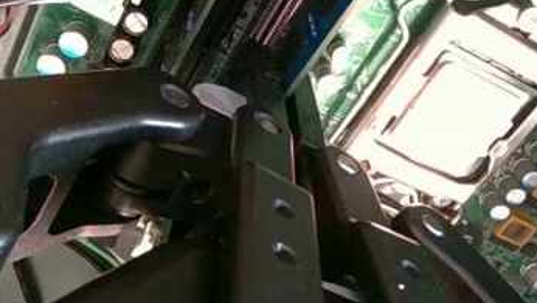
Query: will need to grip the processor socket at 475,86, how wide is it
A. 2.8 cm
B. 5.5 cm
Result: B. 5.5 cm
